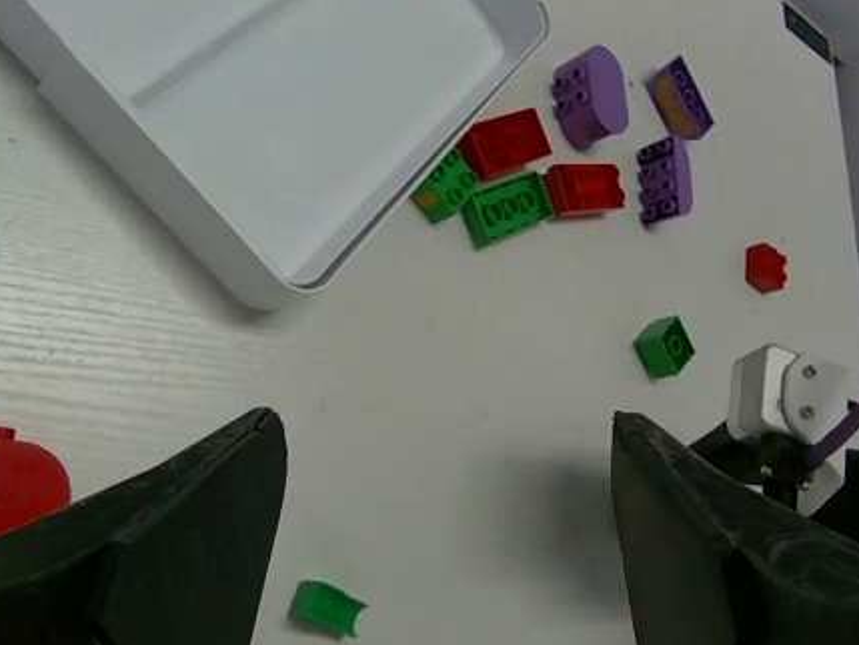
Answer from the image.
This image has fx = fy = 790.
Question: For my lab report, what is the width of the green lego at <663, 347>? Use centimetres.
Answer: Around 3.8 cm, I'd say.

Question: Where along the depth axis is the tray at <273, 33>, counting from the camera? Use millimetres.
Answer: Around 392 mm.

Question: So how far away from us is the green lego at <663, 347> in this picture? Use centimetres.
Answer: It's 53.8 cm away.

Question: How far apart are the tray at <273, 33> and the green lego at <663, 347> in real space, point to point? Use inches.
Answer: They're about 12.4 in apart.

